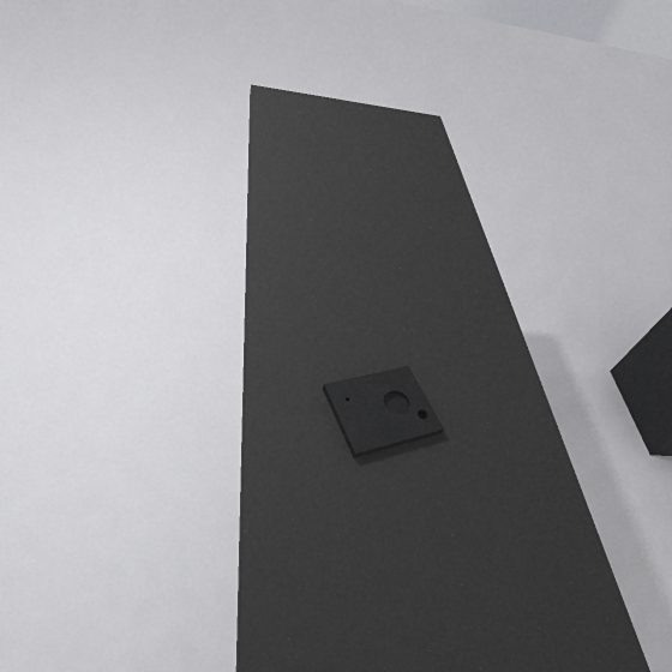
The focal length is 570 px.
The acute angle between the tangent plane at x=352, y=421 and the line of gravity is 90 degrees.
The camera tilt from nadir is 42 degrees.
